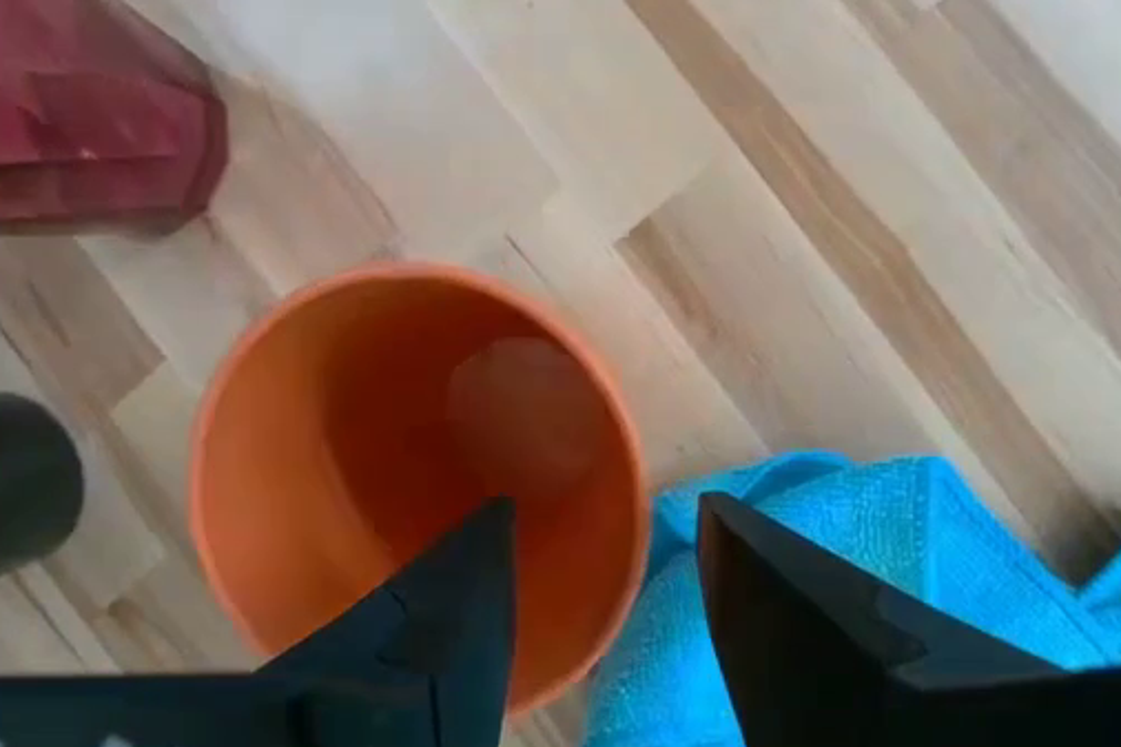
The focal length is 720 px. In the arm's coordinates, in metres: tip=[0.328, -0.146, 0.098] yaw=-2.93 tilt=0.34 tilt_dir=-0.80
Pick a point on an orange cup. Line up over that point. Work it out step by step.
Orange cup: pixel (408, 400)
Where the gripper would land: (648, 438)
Gap right in the picture: about -0.064 m
Gap up in the picture: about 0.013 m
Picture right, in the arm's axes = (cos(yaw), sin(yaw)) = (cos(-2.93), sin(-2.93)) = (-0.978, -0.210)
Picture up, in the arm's axes = (-sin(yaw), cos(yaw)) = (0.210, -0.978)
Move = gap right * picture right + gap up * picture up = -0.064 * (-0.978, -0.210) + 0.013 * (0.210, -0.978) = (0.065, 0.001) m
New position = tip + move = (0.328, -0.146) + (0.065, 0.001) = (0.393, -0.145) m
Length of the move = sqrt(0.065^2 + 0.001^2) = 0.065 m
Lined up before the move (within 0.02 m)? 0.065 >= 0.02, so no
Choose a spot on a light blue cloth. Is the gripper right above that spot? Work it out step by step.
Light blue cloth: pixel (896, 513)
Where the gripper would land: (648, 438)
Gap right in the picture: about 0.064 m
Gap up in the picture: about -0.015 m
Picture right, in the arm's axes = (cos(yaw), sin(yaw)) = (cos(-2.93), sin(-2.93)) = (-0.978, -0.210)
Picture up, in the arm's axes = (-sin(yaw), cos(yaw)) = (0.210, -0.978)
Move = gap right * picture right + gap up * picture up = 0.064 * (-0.978, -0.210) + (-0.015) * (0.210, -0.978) = (-0.066, 0.001) m
New position = tip + move = (0.328, -0.146) + (-0.066, 0.001) = (0.262, -0.145) m
Length of the move = sqrt((-0.066)^2 + 0.001^2) = 0.066 m
Lined up (within 0.02 m)? 0.066 >= 0.02, so no
